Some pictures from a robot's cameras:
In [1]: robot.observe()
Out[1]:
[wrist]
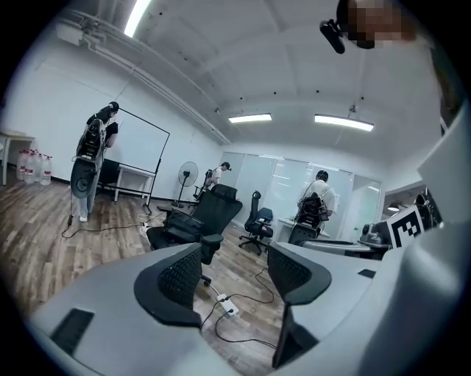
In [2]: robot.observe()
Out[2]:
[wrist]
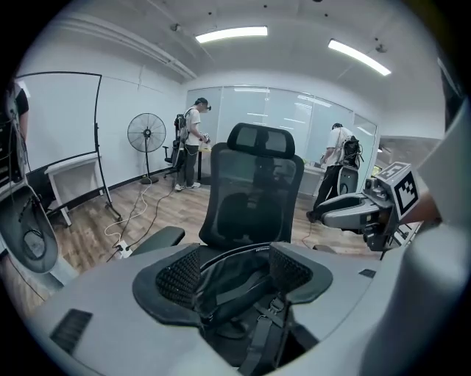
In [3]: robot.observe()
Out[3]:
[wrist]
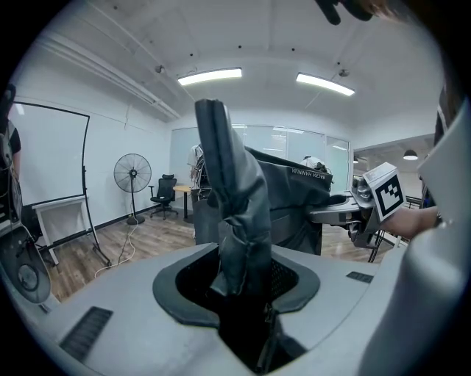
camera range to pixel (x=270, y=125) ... 268 centimeters.
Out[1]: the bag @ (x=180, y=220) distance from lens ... 91 centimeters.
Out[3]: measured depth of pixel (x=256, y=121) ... 271 centimeters.
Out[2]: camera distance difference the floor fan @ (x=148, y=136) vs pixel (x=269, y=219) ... 129 centimeters.
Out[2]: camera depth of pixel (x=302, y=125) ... 222 centimeters.
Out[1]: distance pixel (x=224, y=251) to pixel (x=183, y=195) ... 285 centimeters.
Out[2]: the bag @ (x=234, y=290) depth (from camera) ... 22 centimeters.
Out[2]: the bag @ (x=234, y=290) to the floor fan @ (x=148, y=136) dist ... 277 centimeters.
